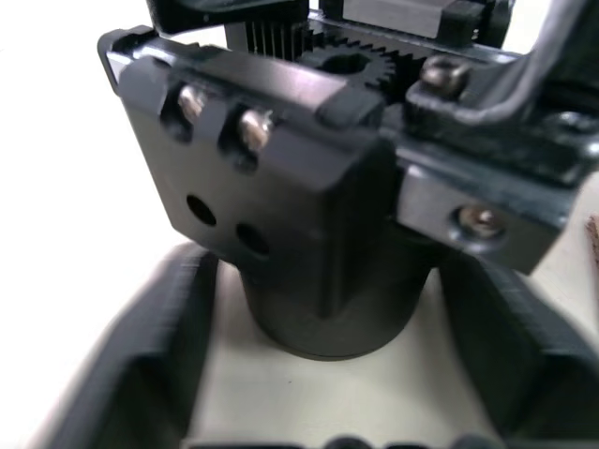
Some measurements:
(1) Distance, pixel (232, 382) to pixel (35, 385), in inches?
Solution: approx. 1.7 in
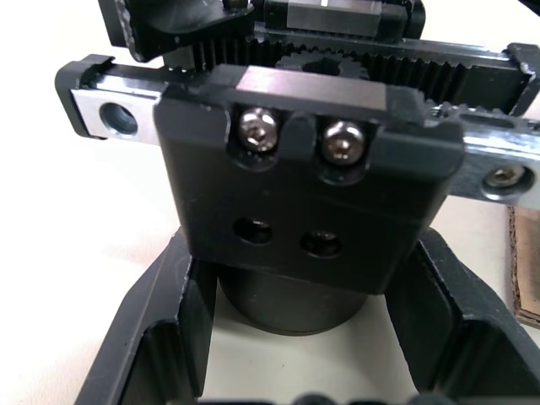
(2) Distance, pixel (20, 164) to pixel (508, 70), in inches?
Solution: approx. 5.9 in
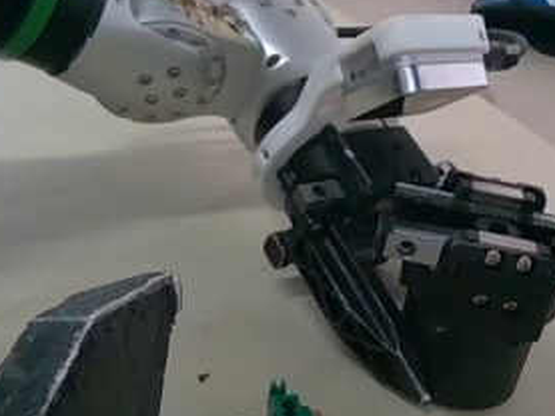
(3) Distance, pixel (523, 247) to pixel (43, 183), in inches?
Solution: approx. 8.5 in
